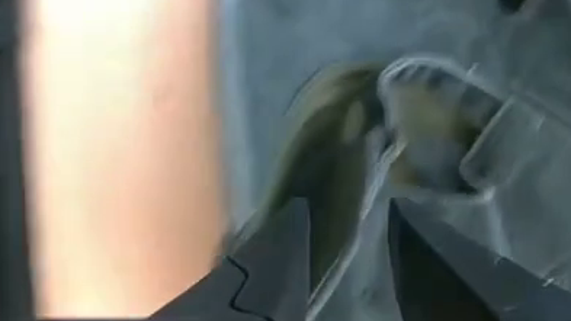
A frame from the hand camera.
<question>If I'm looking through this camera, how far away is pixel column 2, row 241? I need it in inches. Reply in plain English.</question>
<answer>6.1 inches from the camera.</answer>
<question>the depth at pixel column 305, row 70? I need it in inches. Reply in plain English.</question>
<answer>Looks like 7.0 inches.</answer>
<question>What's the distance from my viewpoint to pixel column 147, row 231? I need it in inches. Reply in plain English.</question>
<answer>The depth is 6.6 inches.</answer>
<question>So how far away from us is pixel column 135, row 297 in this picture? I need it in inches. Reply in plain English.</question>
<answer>The camera is 6.5 inches from pixel column 135, row 297.</answer>
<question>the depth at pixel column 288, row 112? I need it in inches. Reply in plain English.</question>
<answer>Pixel column 288, row 112 sits about 6.8 inches away.</answer>
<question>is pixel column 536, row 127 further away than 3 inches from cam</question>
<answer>yes</answer>
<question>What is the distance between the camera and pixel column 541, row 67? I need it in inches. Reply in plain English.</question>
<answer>I'd say 7.5 inches.</answer>
